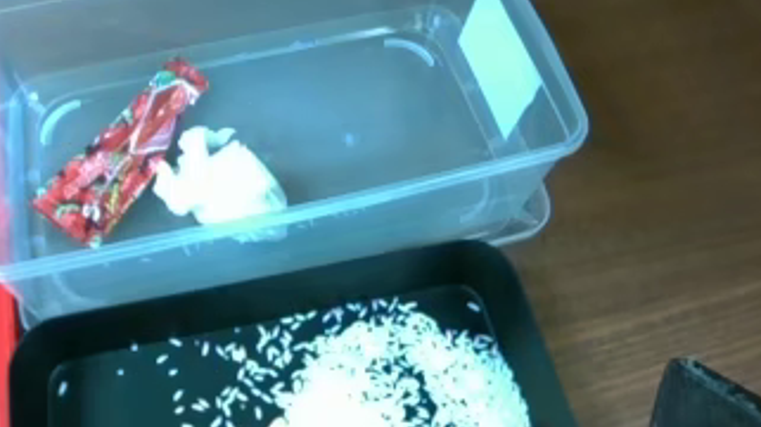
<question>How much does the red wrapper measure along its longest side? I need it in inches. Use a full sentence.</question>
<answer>Taking its longest dimension, the red wrapper measures about 5.1 inches.</answer>
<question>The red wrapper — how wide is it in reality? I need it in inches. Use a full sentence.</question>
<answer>The breadth of the red wrapper is about 1.7 inches.</answer>
